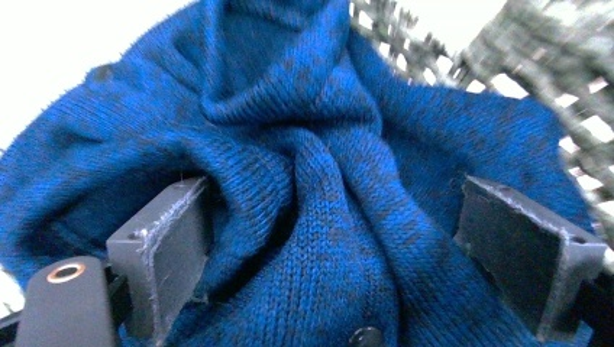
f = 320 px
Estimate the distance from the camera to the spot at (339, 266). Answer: The spot at (339, 266) sits 0.077 m from the camera.
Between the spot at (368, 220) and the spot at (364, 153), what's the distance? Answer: As the crow flies, the spot at (368, 220) to the spot at (364, 153) is 0.020 m.
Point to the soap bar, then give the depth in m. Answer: I don't see the soap bar anywhere in the frame.
